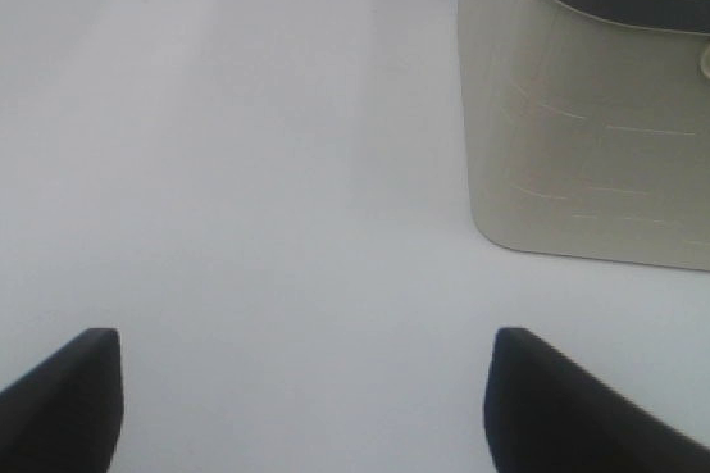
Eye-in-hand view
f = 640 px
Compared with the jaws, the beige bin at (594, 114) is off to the right.
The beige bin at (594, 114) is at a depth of 313 mm.
